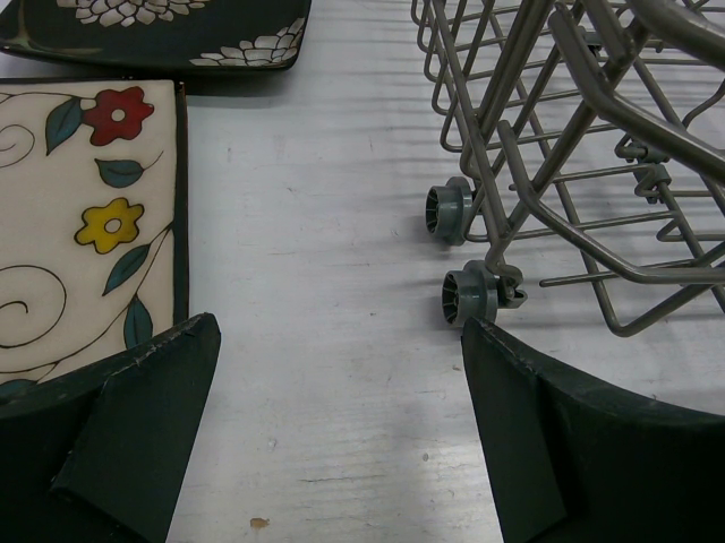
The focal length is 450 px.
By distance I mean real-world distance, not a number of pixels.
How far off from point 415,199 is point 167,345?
18.1cm

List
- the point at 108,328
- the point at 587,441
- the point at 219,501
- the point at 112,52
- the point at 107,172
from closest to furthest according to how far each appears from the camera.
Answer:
the point at 587,441
the point at 219,501
the point at 108,328
the point at 107,172
the point at 112,52

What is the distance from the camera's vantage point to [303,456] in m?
0.18

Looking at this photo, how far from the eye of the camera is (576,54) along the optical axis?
10.9 centimetres

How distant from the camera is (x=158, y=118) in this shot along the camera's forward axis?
25.8 centimetres

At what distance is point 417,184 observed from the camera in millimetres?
266

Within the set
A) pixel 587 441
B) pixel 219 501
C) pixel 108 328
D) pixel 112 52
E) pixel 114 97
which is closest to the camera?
pixel 587 441

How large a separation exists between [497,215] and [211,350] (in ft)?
0.36

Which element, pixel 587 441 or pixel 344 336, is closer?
pixel 587 441

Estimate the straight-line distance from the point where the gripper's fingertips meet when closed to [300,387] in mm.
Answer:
62

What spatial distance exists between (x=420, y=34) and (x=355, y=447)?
266 millimetres

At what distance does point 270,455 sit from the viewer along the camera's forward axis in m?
0.18

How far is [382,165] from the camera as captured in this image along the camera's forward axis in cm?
27.2

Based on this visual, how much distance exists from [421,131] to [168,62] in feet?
0.56

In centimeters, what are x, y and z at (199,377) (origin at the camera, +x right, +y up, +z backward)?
(-4.6, -3.1, -13.3)

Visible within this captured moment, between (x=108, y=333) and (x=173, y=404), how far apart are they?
0.10 metres

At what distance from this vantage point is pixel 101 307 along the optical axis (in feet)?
0.66

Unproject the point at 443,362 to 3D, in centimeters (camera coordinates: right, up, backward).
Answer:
(4.2, -4.1, -20.9)

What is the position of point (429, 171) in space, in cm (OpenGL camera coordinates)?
(4.7, 6.4, -27.2)

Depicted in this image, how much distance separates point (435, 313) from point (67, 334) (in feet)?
0.55

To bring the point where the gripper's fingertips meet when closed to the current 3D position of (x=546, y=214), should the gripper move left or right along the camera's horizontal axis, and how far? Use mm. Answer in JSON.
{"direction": "right", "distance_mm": 64}

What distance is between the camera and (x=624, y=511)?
63 millimetres

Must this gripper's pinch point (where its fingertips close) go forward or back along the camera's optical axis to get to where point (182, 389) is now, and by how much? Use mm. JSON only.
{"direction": "back", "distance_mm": 29}

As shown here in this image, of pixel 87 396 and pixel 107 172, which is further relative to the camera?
pixel 107 172

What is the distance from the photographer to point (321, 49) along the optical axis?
329 mm

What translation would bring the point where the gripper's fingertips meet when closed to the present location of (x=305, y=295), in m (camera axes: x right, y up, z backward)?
(-0.019, 0.007, -0.072)

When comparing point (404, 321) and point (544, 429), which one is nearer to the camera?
point (544, 429)
